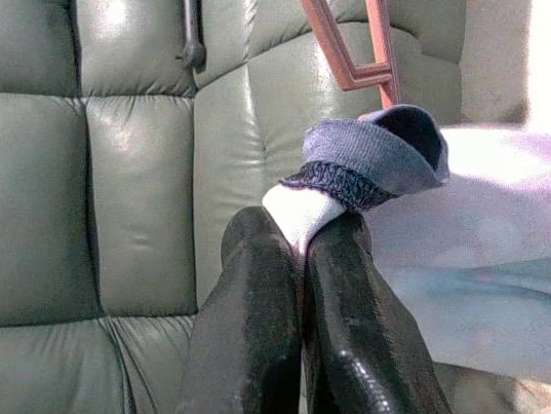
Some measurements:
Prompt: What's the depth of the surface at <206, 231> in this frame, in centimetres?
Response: 86.9 cm

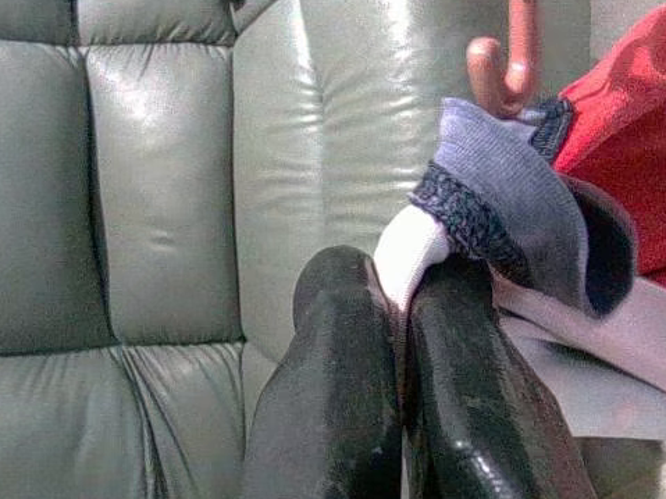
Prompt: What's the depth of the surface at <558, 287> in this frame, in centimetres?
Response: 8.7 cm

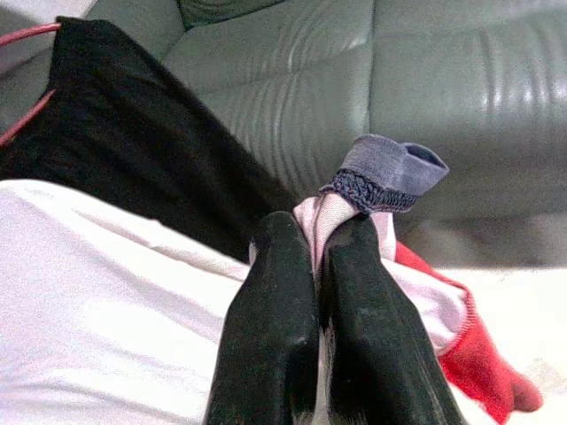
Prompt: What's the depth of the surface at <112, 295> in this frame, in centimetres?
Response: 40.8 cm

